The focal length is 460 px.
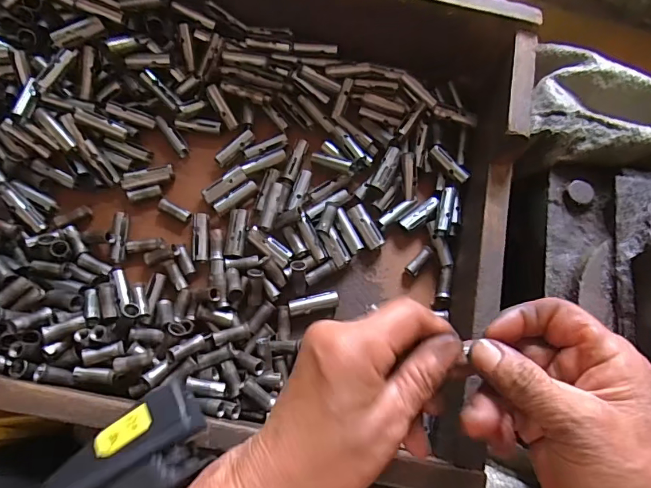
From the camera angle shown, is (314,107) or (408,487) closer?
(408,487)

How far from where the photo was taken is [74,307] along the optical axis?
30.6 cm

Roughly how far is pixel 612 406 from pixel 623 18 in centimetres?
43.3

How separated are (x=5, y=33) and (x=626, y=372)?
466 millimetres

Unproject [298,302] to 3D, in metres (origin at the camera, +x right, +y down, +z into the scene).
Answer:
(-0.019, 0.042, 0.333)

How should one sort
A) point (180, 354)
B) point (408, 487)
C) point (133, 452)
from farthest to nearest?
point (180, 354) > point (408, 487) > point (133, 452)

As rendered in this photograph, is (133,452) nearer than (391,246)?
Yes

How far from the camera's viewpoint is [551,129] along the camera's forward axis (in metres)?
0.35

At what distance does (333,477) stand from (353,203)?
0.21 m

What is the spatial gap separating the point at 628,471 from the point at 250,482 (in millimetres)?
160

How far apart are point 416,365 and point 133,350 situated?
0.621ft

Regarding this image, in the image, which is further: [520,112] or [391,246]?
[391,246]

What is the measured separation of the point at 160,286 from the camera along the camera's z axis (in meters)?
0.33

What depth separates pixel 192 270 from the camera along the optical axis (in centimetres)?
33.7

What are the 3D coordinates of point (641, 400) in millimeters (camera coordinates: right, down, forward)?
(142, 70, 205)

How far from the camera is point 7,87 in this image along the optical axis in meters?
0.34

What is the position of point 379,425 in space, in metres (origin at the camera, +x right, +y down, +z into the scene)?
(0.024, 0.082, 0.206)

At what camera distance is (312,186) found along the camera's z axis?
36.9 centimetres

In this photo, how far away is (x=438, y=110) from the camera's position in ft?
1.23

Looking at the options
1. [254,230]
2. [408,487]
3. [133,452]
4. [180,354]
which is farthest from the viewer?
[254,230]

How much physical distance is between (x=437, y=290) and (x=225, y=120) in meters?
0.22

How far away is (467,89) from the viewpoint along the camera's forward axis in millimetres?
395

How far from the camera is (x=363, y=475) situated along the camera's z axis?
7.97 inches
